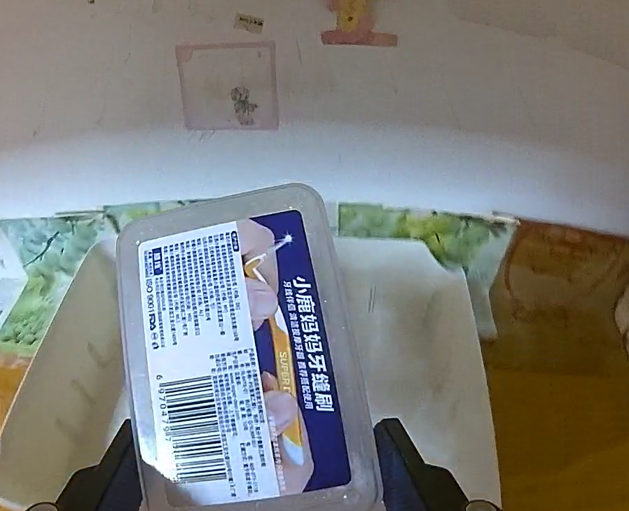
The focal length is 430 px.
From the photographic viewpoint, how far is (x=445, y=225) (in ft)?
1.173

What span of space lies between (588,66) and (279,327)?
31.1cm

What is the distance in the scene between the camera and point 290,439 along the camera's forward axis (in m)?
0.090

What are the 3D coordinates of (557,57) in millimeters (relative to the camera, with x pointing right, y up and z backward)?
(178, 148, -255)

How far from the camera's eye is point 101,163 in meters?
0.341

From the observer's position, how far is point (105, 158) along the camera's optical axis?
1.108 ft

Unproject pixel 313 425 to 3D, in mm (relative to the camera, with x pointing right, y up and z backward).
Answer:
(0, -38, -92)

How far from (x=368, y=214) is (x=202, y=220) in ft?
0.861

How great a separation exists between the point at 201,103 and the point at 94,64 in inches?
3.66

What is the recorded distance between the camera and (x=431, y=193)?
346 millimetres

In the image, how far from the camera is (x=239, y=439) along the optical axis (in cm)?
9.0

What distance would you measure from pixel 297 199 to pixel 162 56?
0.237 meters

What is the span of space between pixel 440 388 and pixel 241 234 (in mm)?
275

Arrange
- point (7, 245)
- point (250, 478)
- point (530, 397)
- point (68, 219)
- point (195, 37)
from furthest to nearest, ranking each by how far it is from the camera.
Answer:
point (7, 245), point (68, 219), point (530, 397), point (195, 37), point (250, 478)

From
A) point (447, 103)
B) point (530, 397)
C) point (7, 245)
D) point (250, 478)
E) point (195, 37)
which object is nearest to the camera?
point (250, 478)

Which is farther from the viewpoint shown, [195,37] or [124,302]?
[195,37]

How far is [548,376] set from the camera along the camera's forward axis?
34.6 centimetres

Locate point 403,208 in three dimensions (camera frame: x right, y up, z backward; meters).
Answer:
(0.074, 0.040, -0.352)

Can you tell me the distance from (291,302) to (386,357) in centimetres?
28.2

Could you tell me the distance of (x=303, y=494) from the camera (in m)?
0.086

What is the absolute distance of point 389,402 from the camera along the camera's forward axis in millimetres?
333

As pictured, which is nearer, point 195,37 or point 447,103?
point 195,37

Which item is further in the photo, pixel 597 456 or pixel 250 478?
pixel 597 456
